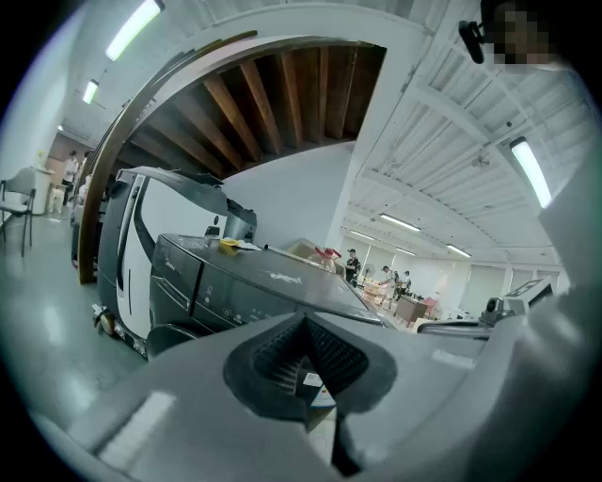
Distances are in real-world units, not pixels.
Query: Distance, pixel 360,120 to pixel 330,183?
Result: 2.5 feet
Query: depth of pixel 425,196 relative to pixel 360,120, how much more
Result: 3.1 feet
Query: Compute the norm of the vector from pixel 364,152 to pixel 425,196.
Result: 5.5 feet
